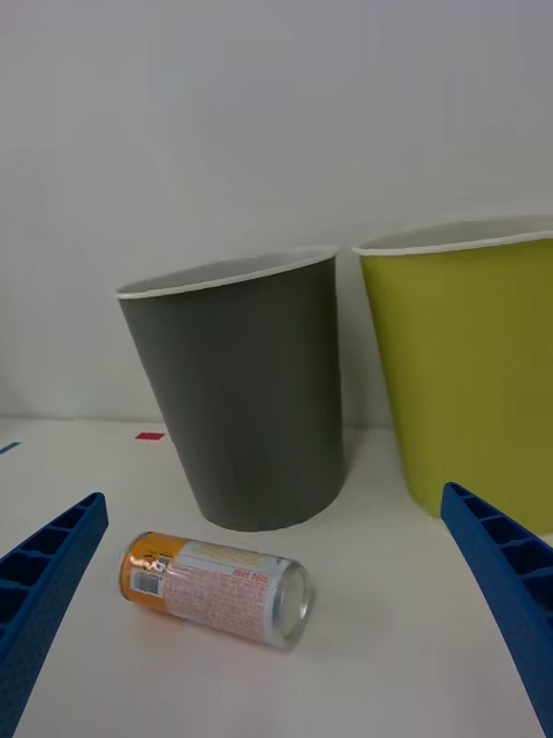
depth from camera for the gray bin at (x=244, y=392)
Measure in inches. That's 14.0 in.
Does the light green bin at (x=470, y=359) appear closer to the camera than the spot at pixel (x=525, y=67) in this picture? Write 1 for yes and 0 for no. 1
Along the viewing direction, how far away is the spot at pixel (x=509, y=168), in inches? 15.5 in or so.
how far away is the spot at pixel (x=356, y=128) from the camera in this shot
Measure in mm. The depth is 431 mm.
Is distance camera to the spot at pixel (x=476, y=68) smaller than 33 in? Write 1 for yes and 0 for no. 1
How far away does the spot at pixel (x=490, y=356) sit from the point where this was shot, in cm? It's 29.6 cm away.
